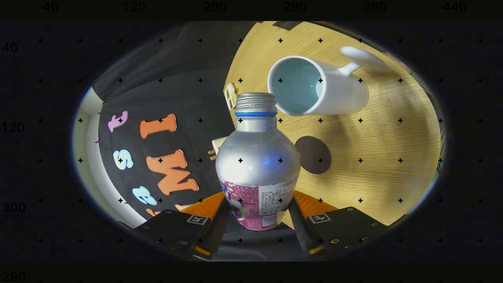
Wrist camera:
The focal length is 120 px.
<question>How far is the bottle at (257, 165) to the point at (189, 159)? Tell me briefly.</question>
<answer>I'd say 68 cm.</answer>
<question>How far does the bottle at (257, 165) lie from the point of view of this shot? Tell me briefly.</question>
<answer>7 cm, roughly.</answer>
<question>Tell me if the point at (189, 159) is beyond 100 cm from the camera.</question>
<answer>no</answer>
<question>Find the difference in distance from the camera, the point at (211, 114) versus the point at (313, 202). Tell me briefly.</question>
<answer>The point at (211, 114) sits 60 cm further back.</answer>
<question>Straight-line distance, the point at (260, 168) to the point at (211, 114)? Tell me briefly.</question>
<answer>My estimate is 77 cm.</answer>
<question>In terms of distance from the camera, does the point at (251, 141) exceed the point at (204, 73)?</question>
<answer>no</answer>
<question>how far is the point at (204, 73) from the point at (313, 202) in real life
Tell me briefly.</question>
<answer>The distance is about 106 cm.</answer>
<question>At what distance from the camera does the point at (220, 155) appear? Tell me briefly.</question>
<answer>The point at (220, 155) sits about 8 cm away.</answer>
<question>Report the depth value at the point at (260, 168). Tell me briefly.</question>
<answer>I'd say 7 cm.</answer>
